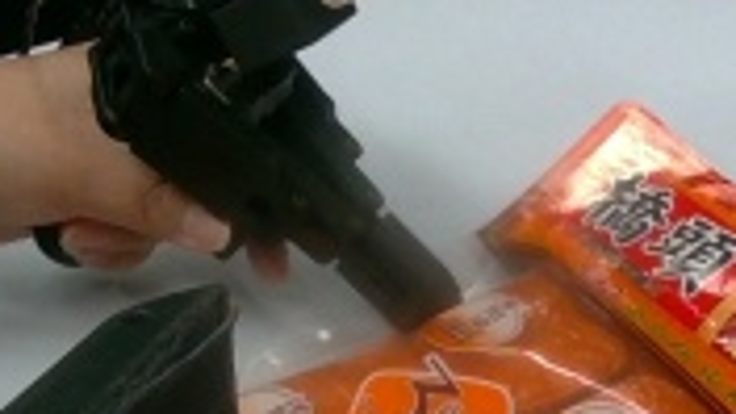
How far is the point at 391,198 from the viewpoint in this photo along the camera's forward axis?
411 millimetres

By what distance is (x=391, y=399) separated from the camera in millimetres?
277

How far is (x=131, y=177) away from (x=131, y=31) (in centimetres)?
5.0

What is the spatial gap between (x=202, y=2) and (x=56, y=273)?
0.17 metres

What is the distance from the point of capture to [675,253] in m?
0.33

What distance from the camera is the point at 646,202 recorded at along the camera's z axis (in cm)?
34.7

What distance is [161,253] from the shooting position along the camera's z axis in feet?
1.31

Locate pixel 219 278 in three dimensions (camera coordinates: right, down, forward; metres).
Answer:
(-0.059, 0.030, 0.380)

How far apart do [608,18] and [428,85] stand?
0.12 m

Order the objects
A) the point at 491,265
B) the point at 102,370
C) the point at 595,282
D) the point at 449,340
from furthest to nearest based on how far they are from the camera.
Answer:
the point at 491,265 > the point at 595,282 > the point at 449,340 > the point at 102,370

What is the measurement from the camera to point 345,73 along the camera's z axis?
51.9 cm

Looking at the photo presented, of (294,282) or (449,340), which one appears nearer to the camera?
(449,340)

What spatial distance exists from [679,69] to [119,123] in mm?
308

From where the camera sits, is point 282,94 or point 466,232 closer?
point 282,94

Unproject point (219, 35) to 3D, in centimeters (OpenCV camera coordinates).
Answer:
(-4.2, -5.0, 28.3)

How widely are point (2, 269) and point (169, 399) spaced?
1.165 feet

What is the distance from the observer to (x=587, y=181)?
14.26 inches

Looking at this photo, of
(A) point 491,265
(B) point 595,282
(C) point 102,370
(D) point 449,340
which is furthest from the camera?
(A) point 491,265

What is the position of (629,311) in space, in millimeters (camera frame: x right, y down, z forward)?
(92, 36, 308)

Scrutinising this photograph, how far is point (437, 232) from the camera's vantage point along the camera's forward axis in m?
0.39

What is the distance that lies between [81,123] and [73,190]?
23 millimetres

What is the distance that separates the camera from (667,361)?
0.930 feet

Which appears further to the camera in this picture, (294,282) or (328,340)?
(294,282)
